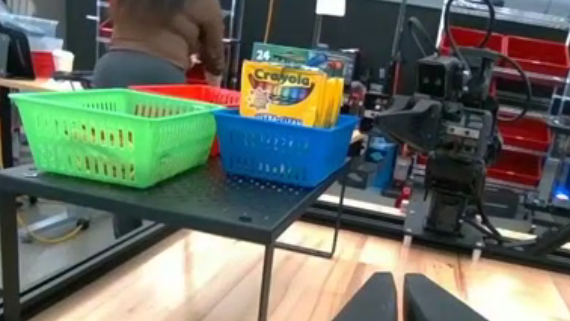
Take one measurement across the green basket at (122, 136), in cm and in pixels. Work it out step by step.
Real size ≈ 14.7 cm
Opposite edges: (23, 120), (208, 152)
Size in pixels = √((208 − 23)² + (152 − 120)²) = 188 px
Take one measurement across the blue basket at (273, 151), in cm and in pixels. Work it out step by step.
Real size ≈ 5.4 cm
Opposite edges: (283, 183), (286, 124)
Size in pixels = √((286 − 283)² + (183 − 124)²) = 59 px
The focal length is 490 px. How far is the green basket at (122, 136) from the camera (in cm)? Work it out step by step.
Depth = focal length × real size / size in pixels = 490 × 14.7 / 188 = 38.3 cm
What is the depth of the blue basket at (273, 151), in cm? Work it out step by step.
Depth = focal length × real size / size in pixels = 490 × 5.4 / 59 = 44.8 cm
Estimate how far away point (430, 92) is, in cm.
60.6
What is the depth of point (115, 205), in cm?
34.4
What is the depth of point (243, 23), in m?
4.53
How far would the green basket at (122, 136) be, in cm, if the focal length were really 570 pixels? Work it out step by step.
Depth = focal length × real size / size in pixels = 570 × 14.7 / 188 = 44.6 cm
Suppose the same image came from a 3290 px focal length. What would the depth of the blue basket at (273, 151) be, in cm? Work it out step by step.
Depth = focal length × real size / size in pixels = 3290 × 5.4 / 59 = 301.1 cm
